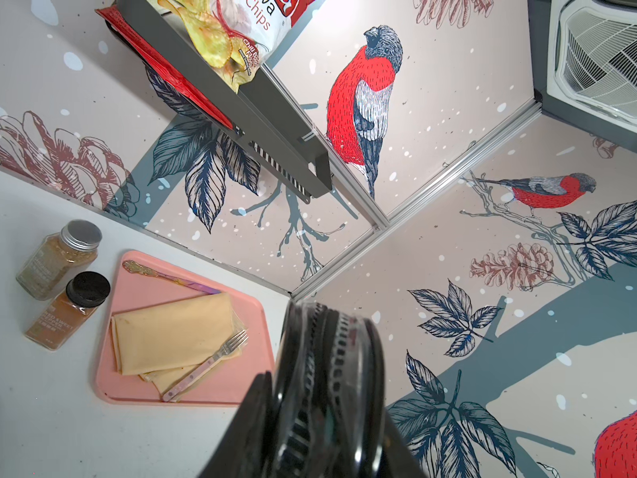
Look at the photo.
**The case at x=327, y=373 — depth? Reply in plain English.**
The distance between the lens and the case at x=327, y=373 is 7.0 cm.

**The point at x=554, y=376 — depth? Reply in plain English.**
The distance between the lens and the point at x=554, y=376 is 56.7 cm.

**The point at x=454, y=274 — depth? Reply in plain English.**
The distance between the lens and the point at x=454, y=274 is 74.9 cm.

